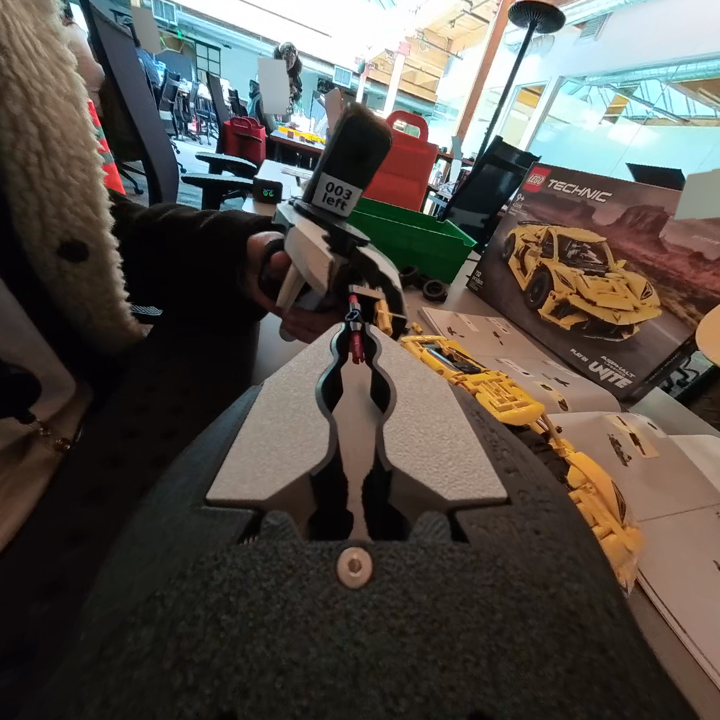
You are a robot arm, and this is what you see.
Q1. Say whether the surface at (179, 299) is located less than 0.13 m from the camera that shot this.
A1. no

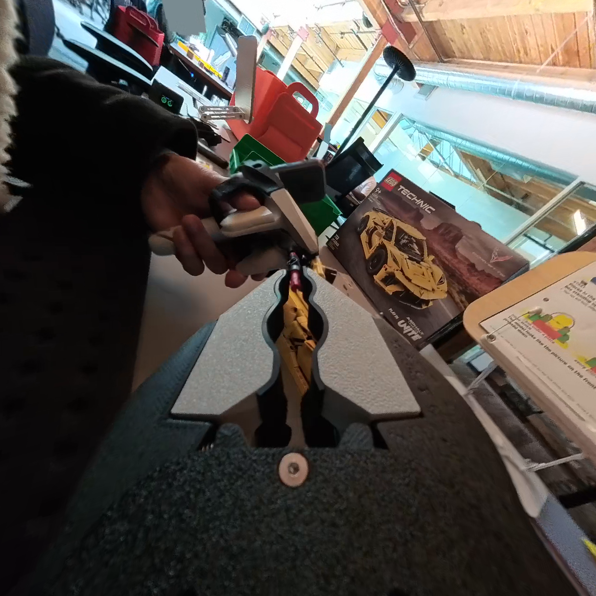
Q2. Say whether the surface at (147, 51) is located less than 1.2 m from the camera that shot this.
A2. no

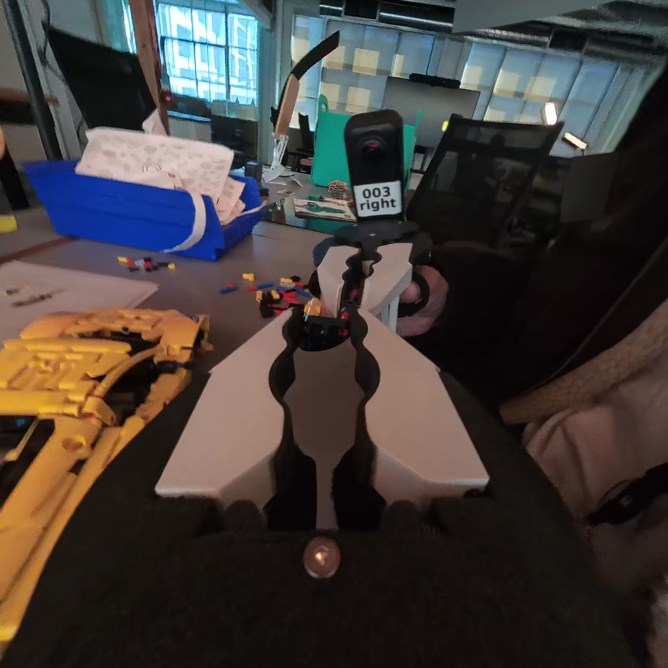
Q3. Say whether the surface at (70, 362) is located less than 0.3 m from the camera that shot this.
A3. yes

